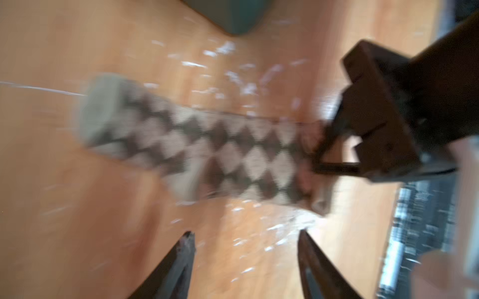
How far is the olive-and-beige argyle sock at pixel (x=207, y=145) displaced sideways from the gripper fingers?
left 4 centimetres
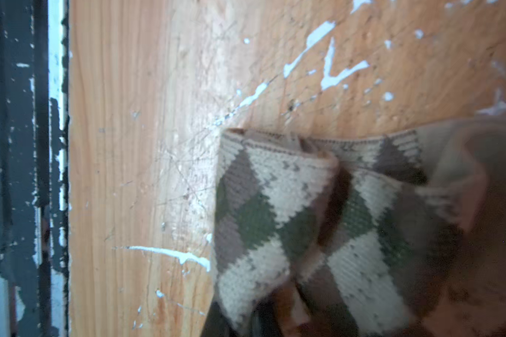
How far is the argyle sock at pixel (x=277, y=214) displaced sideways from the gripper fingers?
right 1 centimetre
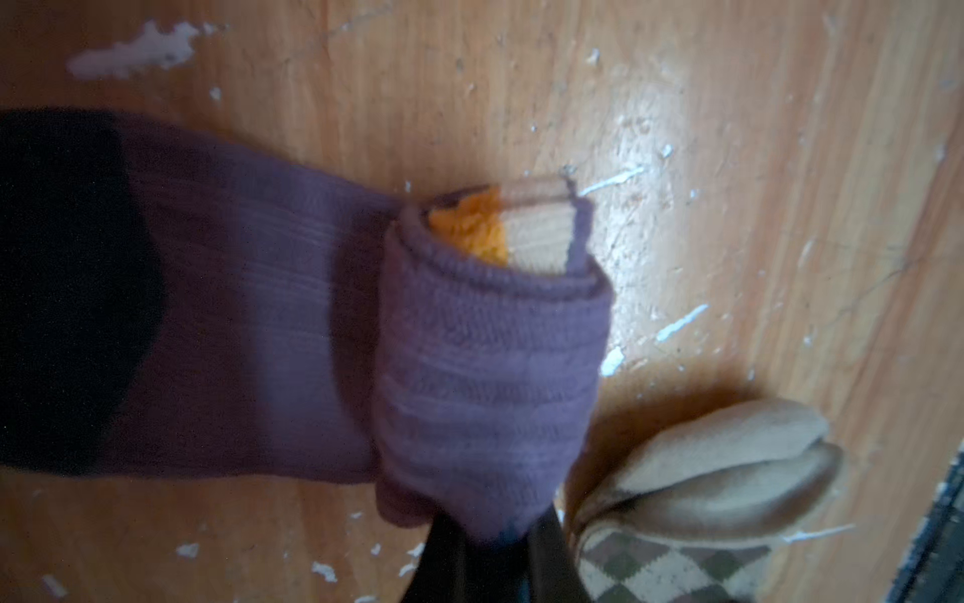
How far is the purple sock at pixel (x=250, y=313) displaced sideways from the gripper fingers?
left 6 centimetres
